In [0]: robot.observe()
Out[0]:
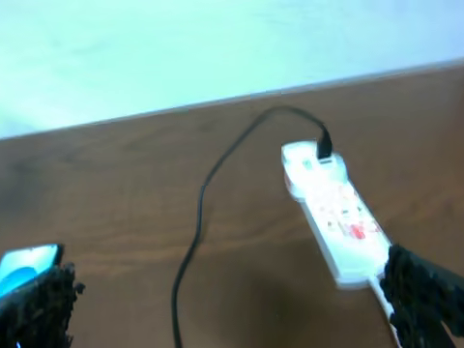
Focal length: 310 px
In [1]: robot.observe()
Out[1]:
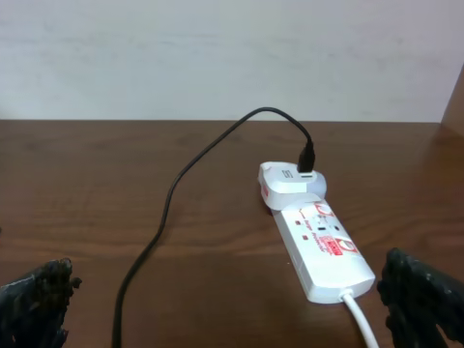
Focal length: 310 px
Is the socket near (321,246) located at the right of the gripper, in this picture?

yep

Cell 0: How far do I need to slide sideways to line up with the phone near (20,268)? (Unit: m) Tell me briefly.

That's 0.233 meters to the left.

